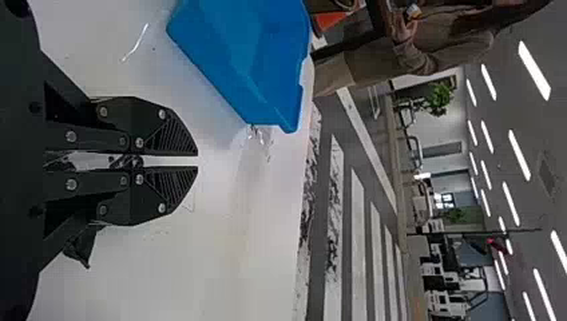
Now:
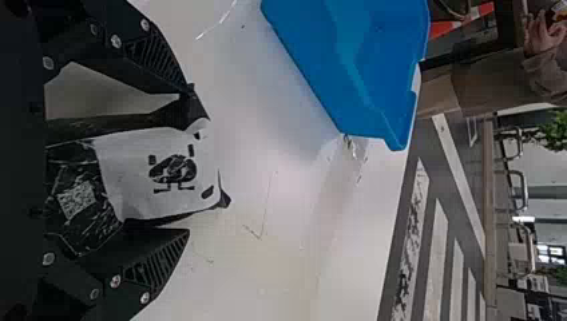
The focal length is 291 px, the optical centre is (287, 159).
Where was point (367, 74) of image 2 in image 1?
[264, 73]
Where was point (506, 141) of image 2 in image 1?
[403, 111]
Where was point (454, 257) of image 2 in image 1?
[371, 218]
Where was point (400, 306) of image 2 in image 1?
[331, 268]
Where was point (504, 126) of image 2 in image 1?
[400, 99]
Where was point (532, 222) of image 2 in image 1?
[429, 177]
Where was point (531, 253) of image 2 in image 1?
[429, 203]
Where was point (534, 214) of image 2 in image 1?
[429, 171]
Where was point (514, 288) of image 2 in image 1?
[419, 233]
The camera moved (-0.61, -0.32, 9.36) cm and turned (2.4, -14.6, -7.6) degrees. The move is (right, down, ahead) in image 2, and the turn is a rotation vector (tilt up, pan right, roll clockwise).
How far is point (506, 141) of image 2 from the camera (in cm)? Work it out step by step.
Match in image 1: (403, 111)
Lens distortion: small
Corrected for the turn = (403, 111) rotated by (-2.4, 14.6, 7.6) degrees = (506, 141)
Shift in x = 506 − 506 = 0 px, too small to triangulate
Estimated depth ≈ 664.9 cm
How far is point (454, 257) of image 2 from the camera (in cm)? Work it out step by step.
Match in image 1: (371, 218)
Lens distortion: small
Corrected for the turn = (371, 218) rotated by (-2.4, 14.6, 7.6) degrees = (450, 256)
Shift in x = 450 − 454 = -4 px, too small to triangulate
Estimated depth ≈ 386.4 cm
